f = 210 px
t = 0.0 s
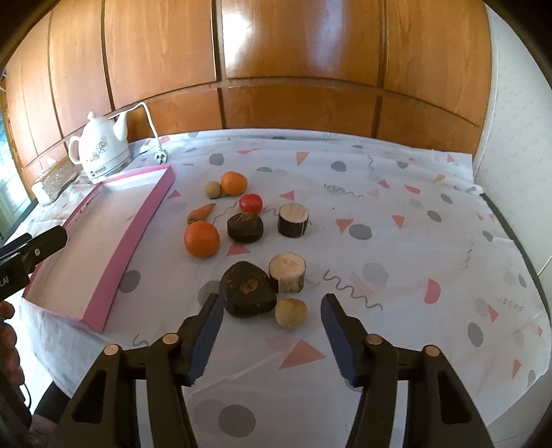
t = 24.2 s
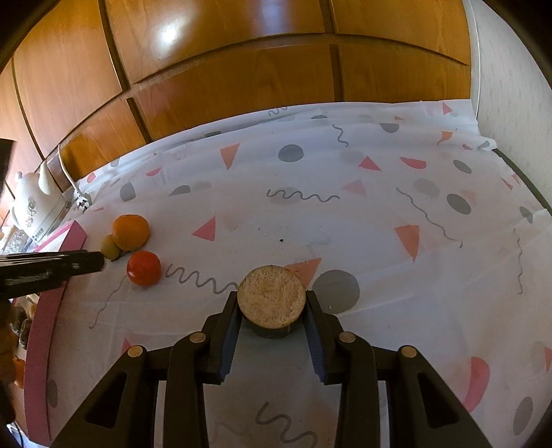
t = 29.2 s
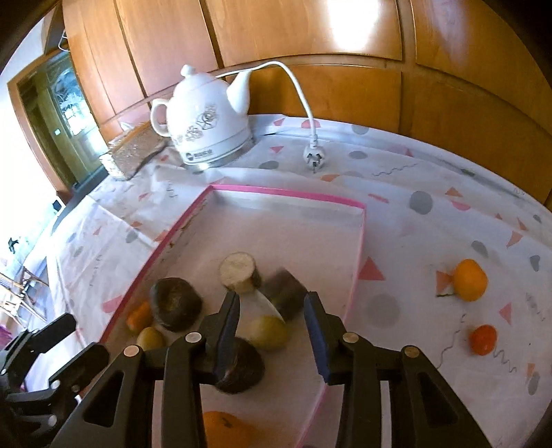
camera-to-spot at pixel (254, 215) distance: 239mm
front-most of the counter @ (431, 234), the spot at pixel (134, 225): the counter @ (431, 234)
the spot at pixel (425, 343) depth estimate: 124mm
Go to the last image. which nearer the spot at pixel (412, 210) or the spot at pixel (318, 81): the spot at pixel (412, 210)
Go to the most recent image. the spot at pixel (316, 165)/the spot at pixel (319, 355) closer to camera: the spot at pixel (319, 355)
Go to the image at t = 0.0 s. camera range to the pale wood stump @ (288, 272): 179mm
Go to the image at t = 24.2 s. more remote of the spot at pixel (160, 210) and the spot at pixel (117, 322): the spot at pixel (160, 210)
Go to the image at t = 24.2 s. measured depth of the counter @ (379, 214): 155mm
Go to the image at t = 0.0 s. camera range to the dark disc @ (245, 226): 228mm
